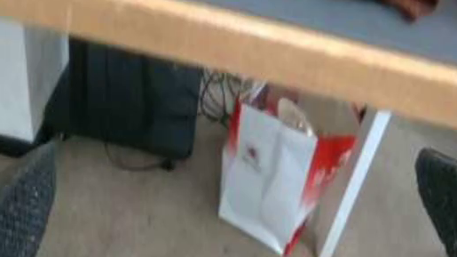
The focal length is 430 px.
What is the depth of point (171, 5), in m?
0.233
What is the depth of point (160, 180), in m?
1.265
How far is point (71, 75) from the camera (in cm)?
122.6
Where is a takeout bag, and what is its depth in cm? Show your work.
Location: (278, 169)
Endpoints: (259, 239), (293, 128)
Apparent size = sqrt((293 - 259)^2 + (239 - 128)^2) = 116 px
Physical size ≈ 27.7 cm
Depth = focal length * physical size / apparent size = 430 * 27.7 / 116 = 102.7 cm
